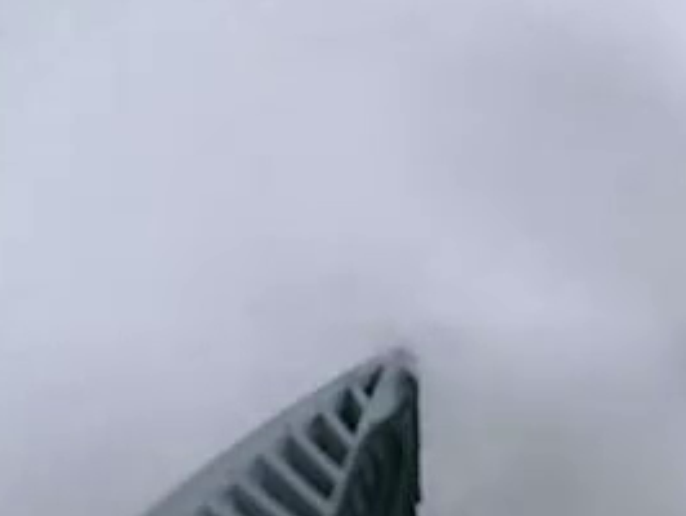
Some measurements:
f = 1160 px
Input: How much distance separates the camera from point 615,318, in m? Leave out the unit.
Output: 0.286
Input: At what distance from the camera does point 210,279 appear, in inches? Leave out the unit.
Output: 12.1
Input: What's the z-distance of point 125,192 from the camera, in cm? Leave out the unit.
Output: 33.0
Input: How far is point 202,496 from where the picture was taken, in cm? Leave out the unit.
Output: 10.5
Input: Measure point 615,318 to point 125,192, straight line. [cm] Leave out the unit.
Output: 13.8
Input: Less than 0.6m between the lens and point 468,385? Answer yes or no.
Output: Yes.
